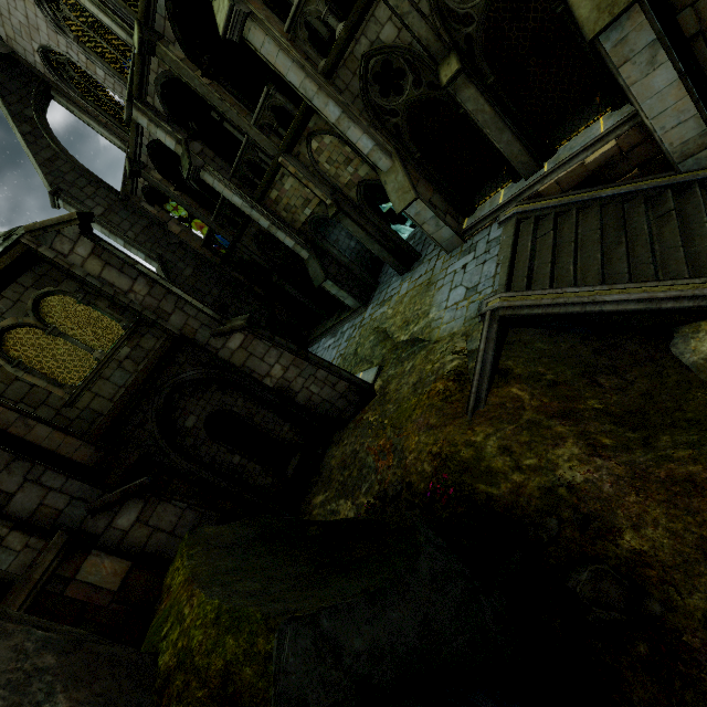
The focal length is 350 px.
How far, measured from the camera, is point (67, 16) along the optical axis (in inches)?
590

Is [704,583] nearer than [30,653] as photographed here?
No

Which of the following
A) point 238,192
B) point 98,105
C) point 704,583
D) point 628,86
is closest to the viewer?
point 704,583

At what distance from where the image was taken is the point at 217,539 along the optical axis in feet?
17.6

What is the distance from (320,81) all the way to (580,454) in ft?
38.0

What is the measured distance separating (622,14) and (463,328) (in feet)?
22.3

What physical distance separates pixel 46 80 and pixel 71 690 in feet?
82.6

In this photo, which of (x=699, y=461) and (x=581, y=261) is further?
(x=581, y=261)

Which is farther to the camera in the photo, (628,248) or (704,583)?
(628,248)

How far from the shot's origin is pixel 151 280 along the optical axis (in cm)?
846

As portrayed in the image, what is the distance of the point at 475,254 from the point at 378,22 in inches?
260

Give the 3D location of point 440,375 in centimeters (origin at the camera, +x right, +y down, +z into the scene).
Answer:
(210, 52, 855)

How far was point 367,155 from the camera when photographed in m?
11.5

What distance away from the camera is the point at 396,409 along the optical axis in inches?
359

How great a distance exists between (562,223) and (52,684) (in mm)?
12271

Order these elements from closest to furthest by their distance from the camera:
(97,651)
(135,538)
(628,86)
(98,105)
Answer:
(97,651) < (135,538) < (628,86) < (98,105)

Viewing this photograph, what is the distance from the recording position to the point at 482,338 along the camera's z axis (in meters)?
8.27

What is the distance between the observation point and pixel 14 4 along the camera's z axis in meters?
15.1

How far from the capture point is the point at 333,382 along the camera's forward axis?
10.1 m

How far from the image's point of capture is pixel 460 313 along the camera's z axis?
392 inches

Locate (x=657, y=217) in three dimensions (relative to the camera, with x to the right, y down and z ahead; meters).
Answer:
(7.24, -3.24, 8.41)

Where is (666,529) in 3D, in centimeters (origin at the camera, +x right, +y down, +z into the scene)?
(417, 234, 470)

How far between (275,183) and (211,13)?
18.5 ft
